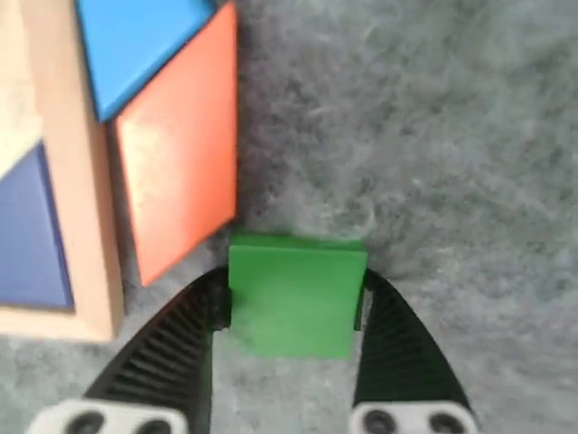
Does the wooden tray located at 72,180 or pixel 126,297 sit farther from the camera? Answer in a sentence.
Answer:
Seen from the camera, of the wooden tray located at 72,180 and pixel 126,297 the further one is pixel 126,297.
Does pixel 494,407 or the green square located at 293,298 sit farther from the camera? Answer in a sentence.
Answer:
Seen from the camera, of pixel 494,407 and the green square located at 293,298 the further one is pixel 494,407.
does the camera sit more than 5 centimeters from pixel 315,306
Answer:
Yes.
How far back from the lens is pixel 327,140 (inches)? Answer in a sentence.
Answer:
Measured from the camera, pixel 327,140 is 3.9 inches away.
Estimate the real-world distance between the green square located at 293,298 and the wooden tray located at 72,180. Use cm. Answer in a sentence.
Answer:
From the green square located at 293,298 to the wooden tray located at 72,180 it is 6.5 centimeters.
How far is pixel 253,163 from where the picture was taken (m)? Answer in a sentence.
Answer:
The z-distance from the camera to pixel 253,163 is 0.103 meters.
